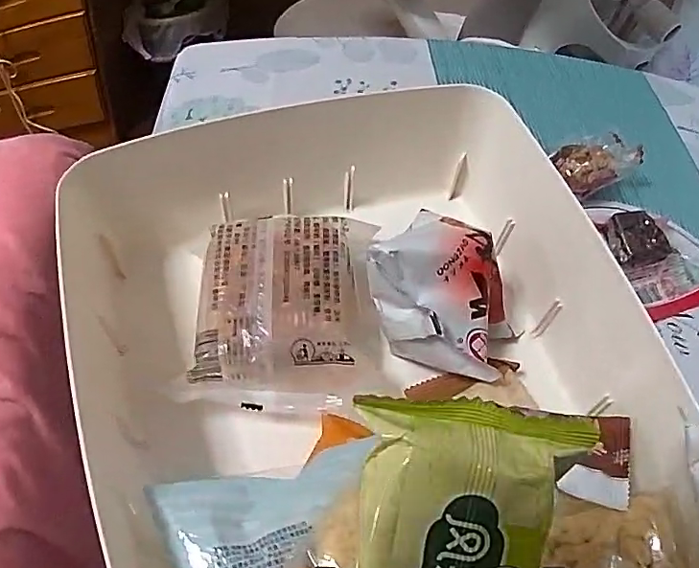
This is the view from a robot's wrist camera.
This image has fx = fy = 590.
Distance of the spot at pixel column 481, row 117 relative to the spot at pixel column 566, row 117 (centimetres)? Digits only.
17.5

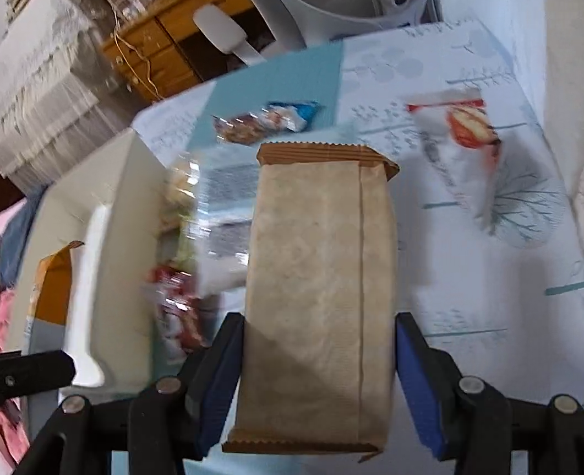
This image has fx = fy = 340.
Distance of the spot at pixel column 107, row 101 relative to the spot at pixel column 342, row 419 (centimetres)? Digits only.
167.9

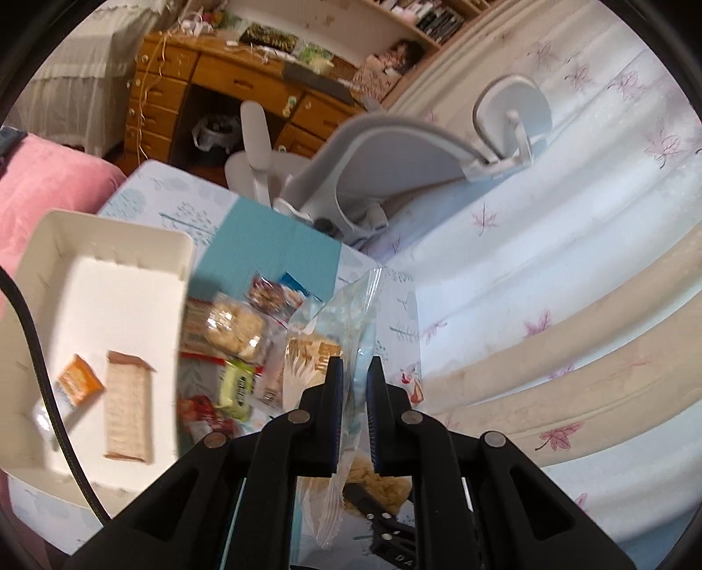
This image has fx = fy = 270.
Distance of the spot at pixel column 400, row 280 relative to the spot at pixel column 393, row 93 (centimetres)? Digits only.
106.9

